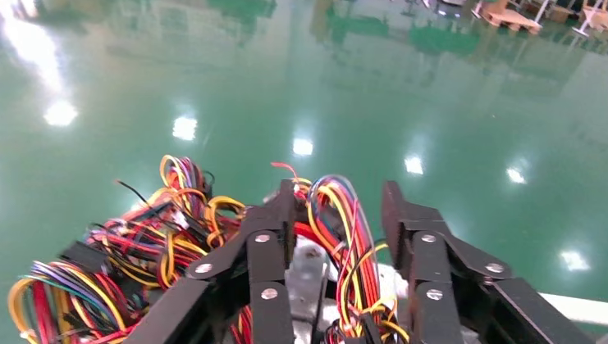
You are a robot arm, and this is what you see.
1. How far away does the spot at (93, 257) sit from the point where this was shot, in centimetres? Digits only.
22.1
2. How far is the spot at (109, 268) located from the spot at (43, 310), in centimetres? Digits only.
5.0
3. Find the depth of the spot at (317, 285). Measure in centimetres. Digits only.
30.2
